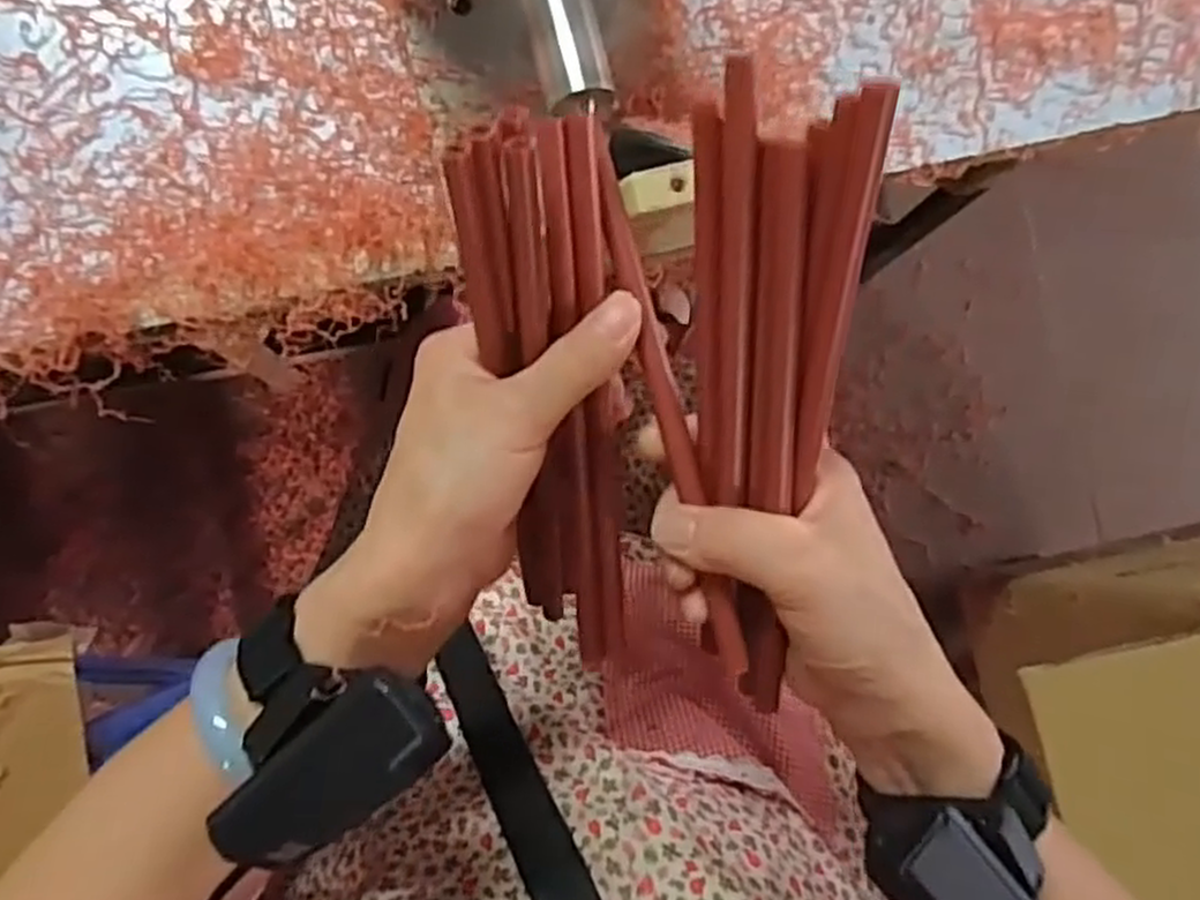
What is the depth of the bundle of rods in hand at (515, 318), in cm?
32.4
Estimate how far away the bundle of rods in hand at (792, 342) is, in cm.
29.4
